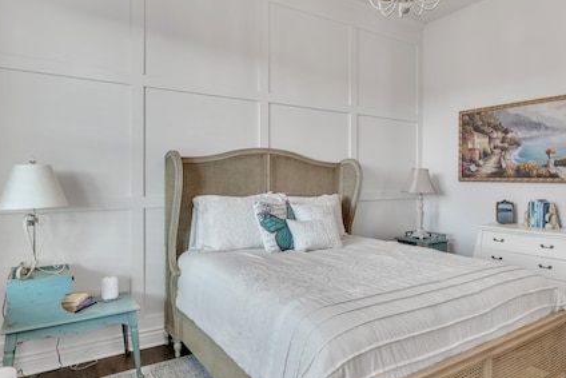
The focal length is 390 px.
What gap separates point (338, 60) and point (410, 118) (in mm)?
1163

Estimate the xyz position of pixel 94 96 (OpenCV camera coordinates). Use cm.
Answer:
(-130, -65, 296)

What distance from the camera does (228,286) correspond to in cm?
212

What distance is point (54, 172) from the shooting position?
2.63 m

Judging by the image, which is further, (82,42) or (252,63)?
(252,63)

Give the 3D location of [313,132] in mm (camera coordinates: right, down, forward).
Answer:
(314, -552, 3871)

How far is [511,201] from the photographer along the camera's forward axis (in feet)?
11.8

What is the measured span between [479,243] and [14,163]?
144 inches

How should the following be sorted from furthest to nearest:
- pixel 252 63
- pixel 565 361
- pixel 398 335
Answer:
pixel 252 63 → pixel 565 361 → pixel 398 335

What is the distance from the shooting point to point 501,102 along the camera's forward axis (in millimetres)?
3694

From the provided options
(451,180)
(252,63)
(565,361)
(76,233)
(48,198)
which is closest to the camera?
(565,361)

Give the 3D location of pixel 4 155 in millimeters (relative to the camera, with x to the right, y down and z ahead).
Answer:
(-1719, -210, 2720)

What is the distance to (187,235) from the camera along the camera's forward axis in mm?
3153

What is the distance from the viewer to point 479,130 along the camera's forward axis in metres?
3.88

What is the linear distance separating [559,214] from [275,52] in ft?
9.62

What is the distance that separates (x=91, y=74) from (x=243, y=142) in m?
1.21

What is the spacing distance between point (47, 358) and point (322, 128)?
2.82 meters

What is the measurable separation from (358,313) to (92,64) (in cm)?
256

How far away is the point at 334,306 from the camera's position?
1.56 m

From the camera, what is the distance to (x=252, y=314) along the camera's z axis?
180 centimetres

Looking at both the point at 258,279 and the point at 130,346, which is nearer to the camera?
the point at 258,279

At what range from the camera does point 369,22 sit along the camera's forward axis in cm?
418

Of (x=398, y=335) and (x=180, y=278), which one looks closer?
(x=398, y=335)
